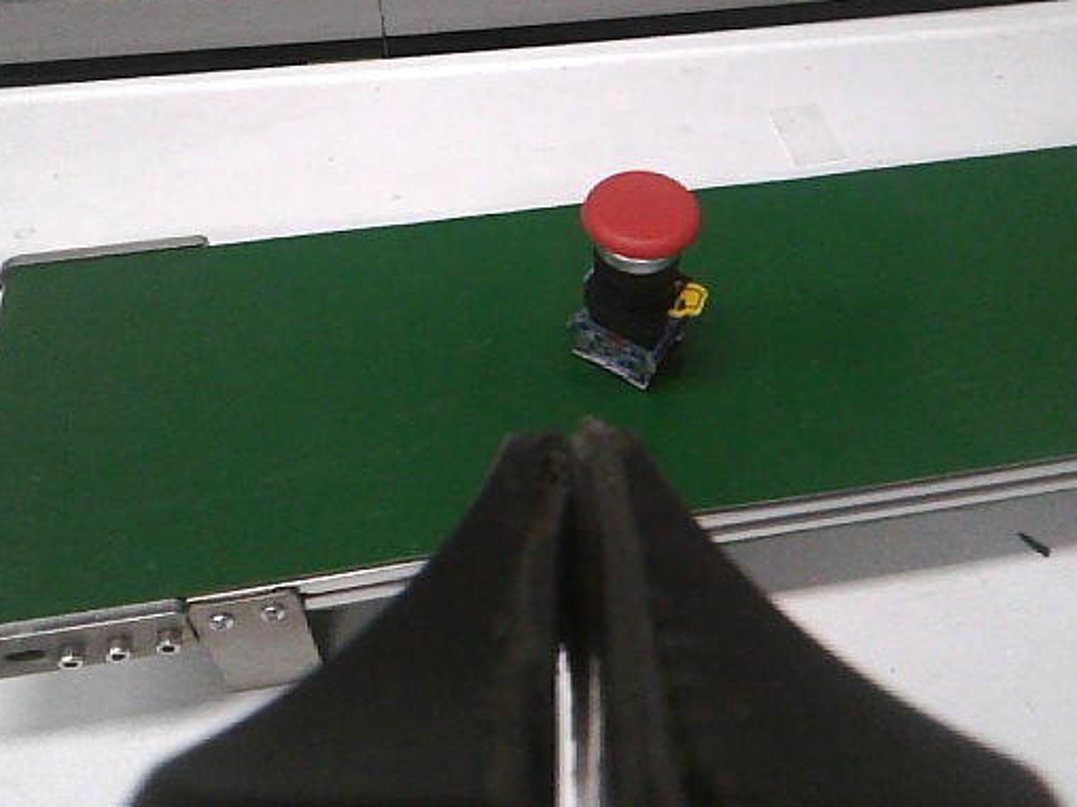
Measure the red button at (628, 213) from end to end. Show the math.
Physical size ≈ 3.8 cm
Endpoints: (581, 213), (700, 213)
Apparent size = 700 − 581 = 119 px
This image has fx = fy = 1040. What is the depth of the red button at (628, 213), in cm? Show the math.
Depth = focal length × physical size / apparent size = 1040 × 3.8 / 119 = 33.2 cm
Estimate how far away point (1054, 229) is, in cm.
43.5
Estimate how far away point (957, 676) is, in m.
0.382
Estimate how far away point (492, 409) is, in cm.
37.0
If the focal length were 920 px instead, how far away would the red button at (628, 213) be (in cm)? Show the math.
Depth = focal length × physical size / apparent size = 920 × 3.8 / 119 = 29.4 cm
